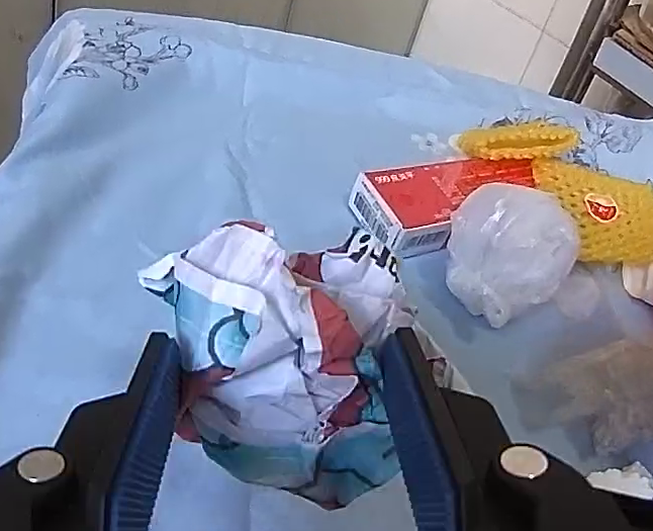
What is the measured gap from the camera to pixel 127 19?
35.7 centimetres

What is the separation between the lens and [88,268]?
0.242 meters

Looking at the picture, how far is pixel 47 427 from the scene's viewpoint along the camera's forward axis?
191 mm

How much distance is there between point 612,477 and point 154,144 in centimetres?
26.6

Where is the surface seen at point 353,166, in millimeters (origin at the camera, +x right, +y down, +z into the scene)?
(15, -54, 338)

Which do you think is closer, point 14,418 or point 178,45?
point 14,418

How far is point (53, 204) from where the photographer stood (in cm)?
25.3

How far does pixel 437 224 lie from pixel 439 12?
1000 millimetres

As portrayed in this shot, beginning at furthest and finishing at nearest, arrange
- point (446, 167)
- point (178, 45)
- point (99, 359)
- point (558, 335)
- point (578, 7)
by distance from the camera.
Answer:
point (578, 7)
point (178, 45)
point (446, 167)
point (558, 335)
point (99, 359)

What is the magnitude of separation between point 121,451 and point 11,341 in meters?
0.148

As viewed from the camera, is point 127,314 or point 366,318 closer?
point 366,318

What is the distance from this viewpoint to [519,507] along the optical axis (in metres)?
0.077

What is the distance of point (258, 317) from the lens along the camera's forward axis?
0.114 metres

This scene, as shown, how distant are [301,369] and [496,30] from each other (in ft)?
3.651

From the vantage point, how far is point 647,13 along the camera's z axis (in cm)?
56.4

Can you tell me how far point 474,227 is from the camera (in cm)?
26.1

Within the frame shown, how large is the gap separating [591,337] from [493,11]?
939 mm

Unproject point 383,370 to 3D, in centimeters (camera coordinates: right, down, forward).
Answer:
(1.1, 2.0, 12.0)

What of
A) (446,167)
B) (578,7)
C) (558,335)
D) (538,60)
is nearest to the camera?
(558,335)

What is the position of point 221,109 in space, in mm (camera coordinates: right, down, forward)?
(-59, -87, 339)

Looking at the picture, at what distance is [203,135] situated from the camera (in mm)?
320

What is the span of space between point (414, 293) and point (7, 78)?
0.603 meters

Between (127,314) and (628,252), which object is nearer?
(127,314)
